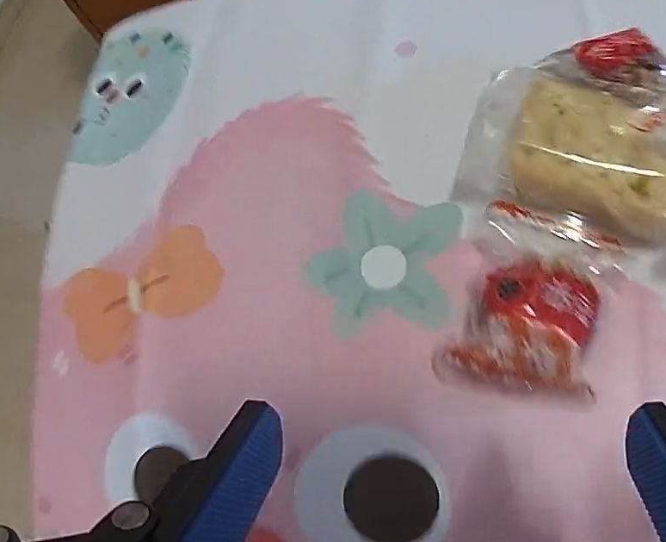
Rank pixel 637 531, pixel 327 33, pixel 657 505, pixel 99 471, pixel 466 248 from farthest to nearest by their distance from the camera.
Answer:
pixel 327 33
pixel 99 471
pixel 466 248
pixel 637 531
pixel 657 505

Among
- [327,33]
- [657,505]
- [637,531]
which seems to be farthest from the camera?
[327,33]

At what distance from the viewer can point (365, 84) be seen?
0.920ft

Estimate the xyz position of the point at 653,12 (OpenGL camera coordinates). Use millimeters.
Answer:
(184, 159, -247)

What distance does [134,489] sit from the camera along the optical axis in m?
0.24

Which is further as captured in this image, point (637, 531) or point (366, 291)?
point (366, 291)

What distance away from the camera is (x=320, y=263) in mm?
252

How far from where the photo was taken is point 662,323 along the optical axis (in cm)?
19.7

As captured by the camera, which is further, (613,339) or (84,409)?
(84,409)

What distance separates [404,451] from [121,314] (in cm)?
16.9

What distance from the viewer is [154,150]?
31.0cm

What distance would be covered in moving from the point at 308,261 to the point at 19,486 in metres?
1.22

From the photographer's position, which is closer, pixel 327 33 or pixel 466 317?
pixel 466 317

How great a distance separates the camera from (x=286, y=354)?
24.3 centimetres

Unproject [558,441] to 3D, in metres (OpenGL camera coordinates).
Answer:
(0.091, -0.071, -0.196)

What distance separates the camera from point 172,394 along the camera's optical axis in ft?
0.83

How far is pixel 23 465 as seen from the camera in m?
1.06

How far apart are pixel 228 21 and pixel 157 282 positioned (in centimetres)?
18.3

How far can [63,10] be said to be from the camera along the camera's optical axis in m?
1.64

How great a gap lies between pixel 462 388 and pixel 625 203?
10.5cm

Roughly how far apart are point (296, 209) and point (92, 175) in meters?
0.16

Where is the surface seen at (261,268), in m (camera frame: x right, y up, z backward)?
(-0.036, 0.001, -0.261)

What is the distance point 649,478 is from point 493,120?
202 mm
